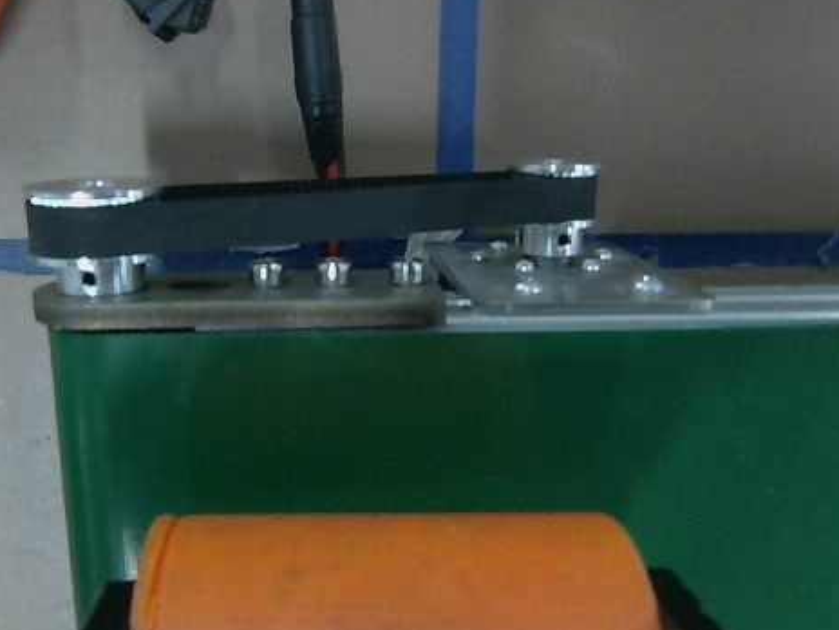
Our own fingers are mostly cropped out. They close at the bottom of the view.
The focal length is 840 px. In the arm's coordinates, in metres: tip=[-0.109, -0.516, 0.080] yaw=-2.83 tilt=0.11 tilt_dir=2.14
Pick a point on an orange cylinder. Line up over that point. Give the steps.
Orange cylinder: at (393, 612)
Where the gripper would land: (351, 429)
Gap right in the image ≈ -0.001 m
Gap up in the image ≈ 0.019 m, after correcting for the viewing angle (in raw pixels, the point is below the landing spot)
Image right, in the arm's axes = (cos(yaw), sin(yaw)) = (cos(-2.83), sin(-2.83)) = (-0.952, -0.307)
Image up, in the arm's axes = (-sin(yaw), cos(yaw)) = (0.307, -0.952)
Move = gap right × image right + gap up × image up = -0.001 × (-0.952, -0.307) + 0.019 × (0.307, -0.952) = (0.007, -0.018) m
Target = tip + move = (-0.109, -0.516) + (0.007, -0.018) = (-0.102, -0.534) m
Length of the move = √(0.007² + (-0.018)²) = 0.019 m
Lined up to begin with (within 0.02 m)? 0.019 < 0.02, so yes
